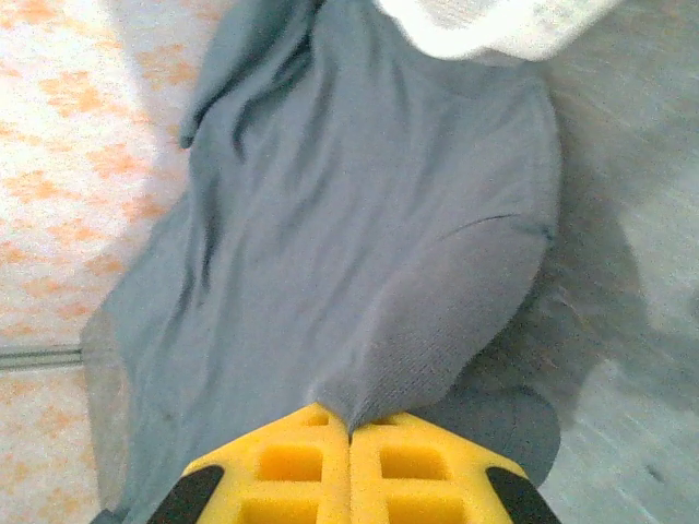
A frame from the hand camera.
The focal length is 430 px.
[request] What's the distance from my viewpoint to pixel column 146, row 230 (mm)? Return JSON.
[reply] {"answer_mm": 627}
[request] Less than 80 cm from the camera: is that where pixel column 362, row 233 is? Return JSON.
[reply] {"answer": true}
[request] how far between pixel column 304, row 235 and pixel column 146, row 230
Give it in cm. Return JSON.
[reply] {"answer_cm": 33.4}
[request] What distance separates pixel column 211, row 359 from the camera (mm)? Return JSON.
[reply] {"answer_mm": 499}
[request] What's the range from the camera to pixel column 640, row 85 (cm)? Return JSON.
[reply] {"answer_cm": 24.4}
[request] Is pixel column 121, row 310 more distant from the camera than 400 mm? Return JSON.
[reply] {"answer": true}
